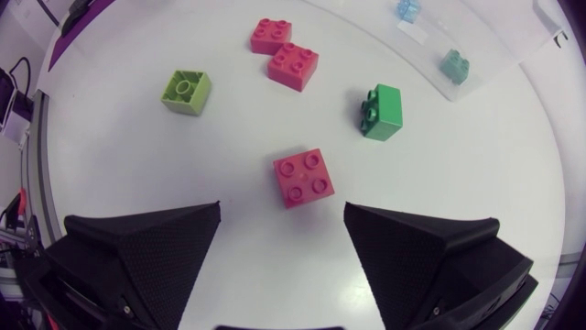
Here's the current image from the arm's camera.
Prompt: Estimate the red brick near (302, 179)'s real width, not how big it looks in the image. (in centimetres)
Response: I'd say 3.2 cm.

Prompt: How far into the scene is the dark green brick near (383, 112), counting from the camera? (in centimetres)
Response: The dark green brick near (383, 112) sits about 12.8 cm away.

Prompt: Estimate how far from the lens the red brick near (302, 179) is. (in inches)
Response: It's 5.1 in away.

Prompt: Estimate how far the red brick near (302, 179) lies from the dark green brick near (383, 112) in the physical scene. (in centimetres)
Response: Roughly 7.1 cm in a straight line.

